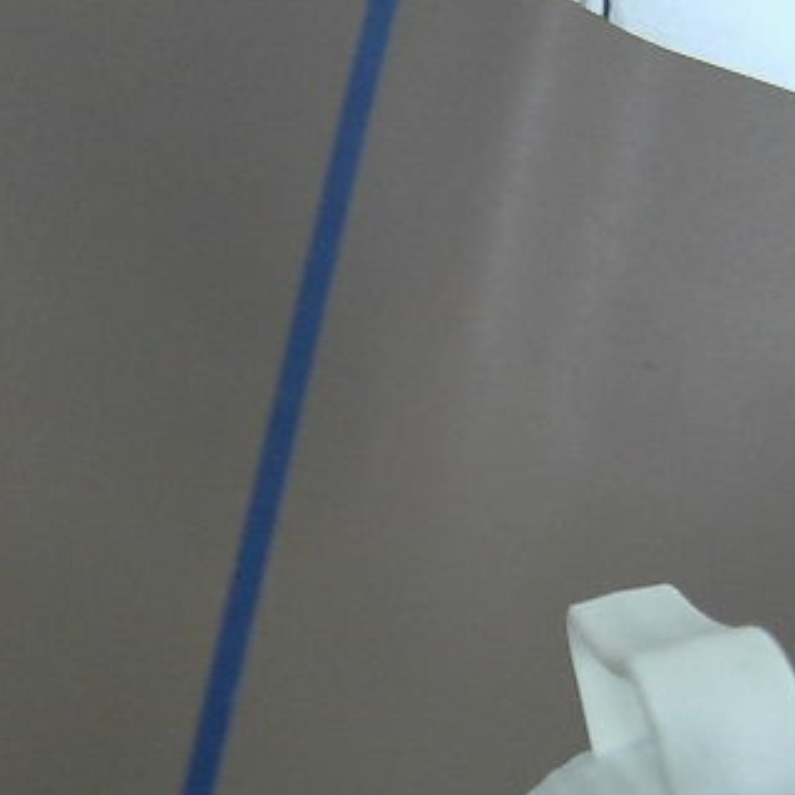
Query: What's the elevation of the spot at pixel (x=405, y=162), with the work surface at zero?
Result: about 0.0 cm
